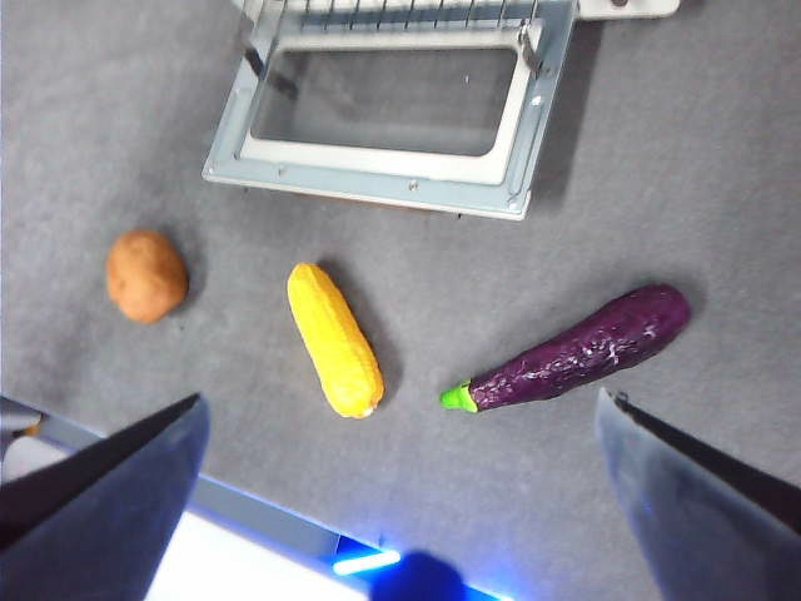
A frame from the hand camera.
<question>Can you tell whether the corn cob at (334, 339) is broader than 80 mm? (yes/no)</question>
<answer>no</answer>
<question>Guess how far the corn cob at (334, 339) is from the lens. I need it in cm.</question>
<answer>Roughly 41.7 cm.</answer>
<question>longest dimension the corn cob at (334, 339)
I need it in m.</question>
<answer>Looks like 0.133 m.</answer>
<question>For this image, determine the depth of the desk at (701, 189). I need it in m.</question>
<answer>About 0.375 m from the camera.</answer>
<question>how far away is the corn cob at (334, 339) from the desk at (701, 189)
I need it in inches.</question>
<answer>approx 10.7 in</answer>
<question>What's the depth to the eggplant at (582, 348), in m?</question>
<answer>It's about 0.357 m away.</answer>
